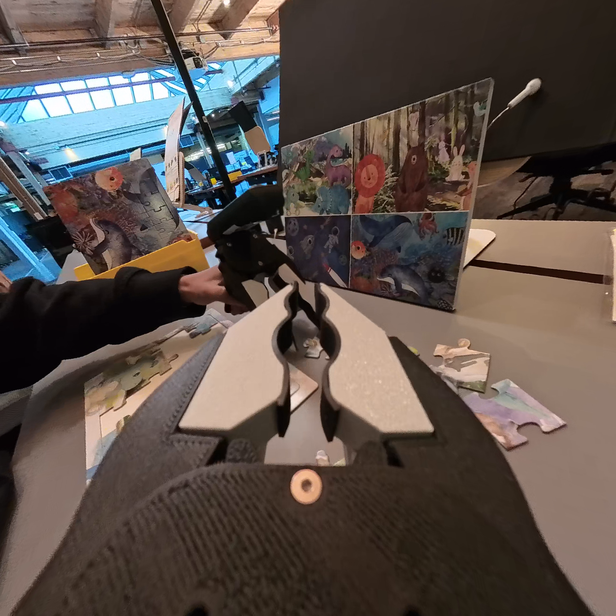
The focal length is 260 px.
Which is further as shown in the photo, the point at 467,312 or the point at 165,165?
the point at 165,165

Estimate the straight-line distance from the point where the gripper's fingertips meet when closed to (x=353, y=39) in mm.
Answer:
394

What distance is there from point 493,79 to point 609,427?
31.1 cm

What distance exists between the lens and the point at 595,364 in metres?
0.208

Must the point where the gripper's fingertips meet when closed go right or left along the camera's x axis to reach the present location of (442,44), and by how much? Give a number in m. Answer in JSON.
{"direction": "right", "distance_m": 0.141}

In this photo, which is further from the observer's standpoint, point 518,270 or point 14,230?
point 14,230

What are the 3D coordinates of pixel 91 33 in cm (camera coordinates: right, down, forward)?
(-355.2, -451.7, 424.8)

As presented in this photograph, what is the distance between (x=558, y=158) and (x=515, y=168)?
186.2 cm

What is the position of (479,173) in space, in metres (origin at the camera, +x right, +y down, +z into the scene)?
(0.170, -0.134, 0.257)

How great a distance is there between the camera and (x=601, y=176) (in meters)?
2.083

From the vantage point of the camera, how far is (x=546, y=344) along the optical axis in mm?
236

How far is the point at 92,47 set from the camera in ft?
14.035

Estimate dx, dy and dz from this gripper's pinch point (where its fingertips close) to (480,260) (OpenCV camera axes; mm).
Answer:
(253, -55, 226)

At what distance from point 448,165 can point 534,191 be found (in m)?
2.896

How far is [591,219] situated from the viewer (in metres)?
1.649

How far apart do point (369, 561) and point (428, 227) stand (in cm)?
31.6

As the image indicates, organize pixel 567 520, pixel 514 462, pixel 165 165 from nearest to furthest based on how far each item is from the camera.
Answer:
pixel 567 520 → pixel 514 462 → pixel 165 165

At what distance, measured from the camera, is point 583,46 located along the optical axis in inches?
8.19

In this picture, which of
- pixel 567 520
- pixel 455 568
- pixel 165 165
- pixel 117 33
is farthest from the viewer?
pixel 117 33

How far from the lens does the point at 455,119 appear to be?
25.2 cm

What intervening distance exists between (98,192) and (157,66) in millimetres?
6615

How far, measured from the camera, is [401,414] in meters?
0.068

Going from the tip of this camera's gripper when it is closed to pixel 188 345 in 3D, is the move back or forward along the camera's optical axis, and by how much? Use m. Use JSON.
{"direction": "forward", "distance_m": 0.247}

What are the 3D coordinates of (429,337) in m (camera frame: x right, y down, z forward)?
(0.132, 0.032, 0.281)

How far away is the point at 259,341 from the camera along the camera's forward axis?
9.1 cm

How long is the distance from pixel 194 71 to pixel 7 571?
6993mm

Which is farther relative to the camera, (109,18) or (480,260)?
(109,18)
